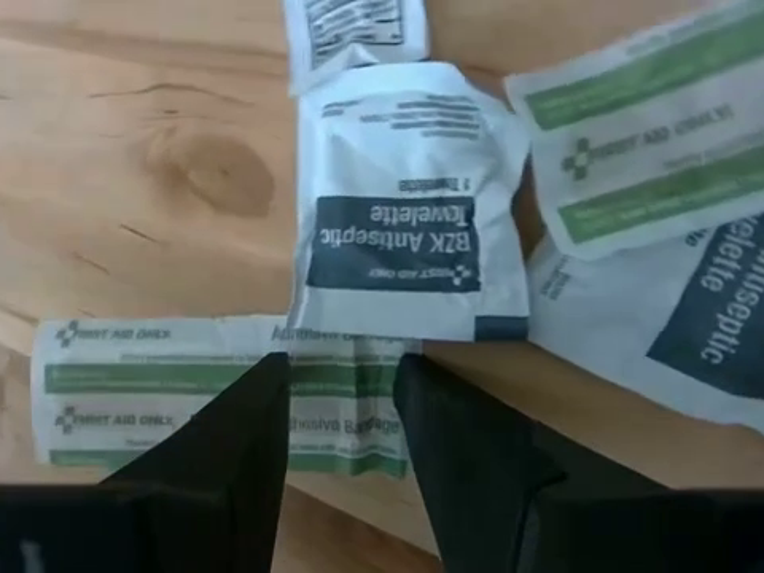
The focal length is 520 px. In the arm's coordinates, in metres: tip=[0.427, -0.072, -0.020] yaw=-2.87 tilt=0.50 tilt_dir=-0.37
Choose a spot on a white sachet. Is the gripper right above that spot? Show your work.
White sachet: pixel (413, 144)
Going straight down, the gripper lands at: (362, 380)
Gap right in the picture ≈ 0.013 m
Gap up in the picture ≈ 0.046 m
Picture right, in the arm's axes = (cos(yaw), sin(yaw)) = (cos(-2.87), sin(-2.87)) = (-0.963, -0.268)
Picture up, in the arm's axes = (-sin(yaw), cos(yaw)) = (0.268, -0.963)
Move = gap right × picture right + gap up × picture up = 0.013 × (-0.963, -0.268) + 0.046 × (0.268, -0.963) = (0.000, -0.048) m
New position = tip + move = (0.427, -0.072) + (0.000, -0.048) = (0.427, -0.120) m
Distance to move = √(0.000² + (-0.048)²) = 0.048 m
Lined up (within 0.02 m)? 0.048 ≥ 0.02, so no
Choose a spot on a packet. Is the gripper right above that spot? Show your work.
Packet: pixel (674, 120)
Going straight down, the gripper lands at: (362, 380)
Gap right in the picture ≈ 0.054 m
Gap up in the picture ≈ 0.047 m
Picture right, in the arm's axes = (cos(yaw), sin(yaw)) = (cos(-2.87), sin(-2.87)) = (-0.963, -0.268)
Picture up, in the arm's axes = (-sin(yaw), cos(yaw)) = (0.268, -0.963)
Move = gap right × picture right + gap up × picture up = 0.054 × (-0.963, -0.268) + 0.047 × (0.268, -0.963) = (-0.039, -0.060) m
New position = tip + move = (0.427, -0.072) + (-0.039, -0.060) = (0.388, -0.132) m
Distance to move = √((-0.039)² + (-0.060)²) = 0.072 m
Lined up (within 0.02 m)? 0.072 ≥ 0.02, so no
